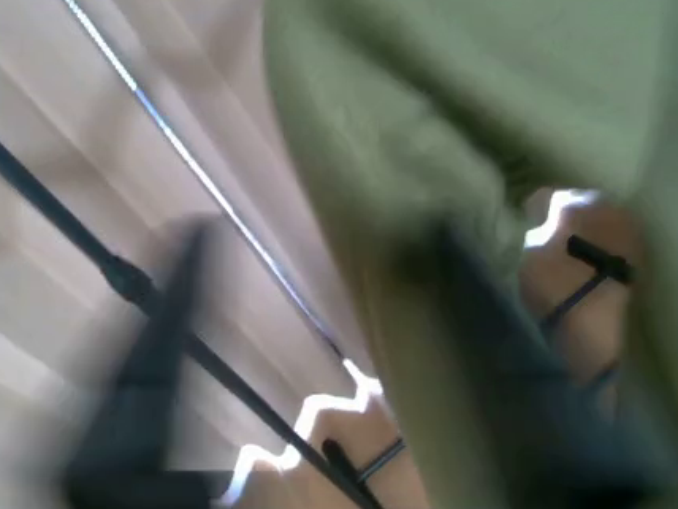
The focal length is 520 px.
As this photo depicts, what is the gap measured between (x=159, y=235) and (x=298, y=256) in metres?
0.244

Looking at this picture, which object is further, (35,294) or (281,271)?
(281,271)

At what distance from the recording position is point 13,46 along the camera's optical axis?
511 millimetres

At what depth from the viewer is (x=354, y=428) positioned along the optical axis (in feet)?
3.832

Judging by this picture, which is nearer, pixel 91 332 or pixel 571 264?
pixel 91 332

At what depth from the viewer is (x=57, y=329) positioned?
707 millimetres

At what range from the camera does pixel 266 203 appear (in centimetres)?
79.5

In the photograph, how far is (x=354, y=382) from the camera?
1144 millimetres

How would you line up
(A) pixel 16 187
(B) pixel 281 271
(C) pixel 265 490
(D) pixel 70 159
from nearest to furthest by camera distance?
(A) pixel 16 187
(D) pixel 70 159
(B) pixel 281 271
(C) pixel 265 490

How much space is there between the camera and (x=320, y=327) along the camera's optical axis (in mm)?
997

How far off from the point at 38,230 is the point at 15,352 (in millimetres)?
204

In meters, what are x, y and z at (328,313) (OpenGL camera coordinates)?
(-0.022, -0.109, -0.981)

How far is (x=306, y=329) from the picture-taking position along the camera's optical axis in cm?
97.3

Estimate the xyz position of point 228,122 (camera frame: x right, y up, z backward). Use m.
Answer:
(-0.152, 0.181, -0.695)

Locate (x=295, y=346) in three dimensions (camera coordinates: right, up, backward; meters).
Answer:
(-0.085, -0.174, -0.983)

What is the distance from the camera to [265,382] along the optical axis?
3.289 feet

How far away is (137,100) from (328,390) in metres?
0.735

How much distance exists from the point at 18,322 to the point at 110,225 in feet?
0.625

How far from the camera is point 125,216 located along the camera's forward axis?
681 millimetres

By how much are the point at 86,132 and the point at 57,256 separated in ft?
0.568

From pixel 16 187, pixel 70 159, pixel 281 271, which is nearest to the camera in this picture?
pixel 16 187

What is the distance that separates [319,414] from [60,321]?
2.040ft
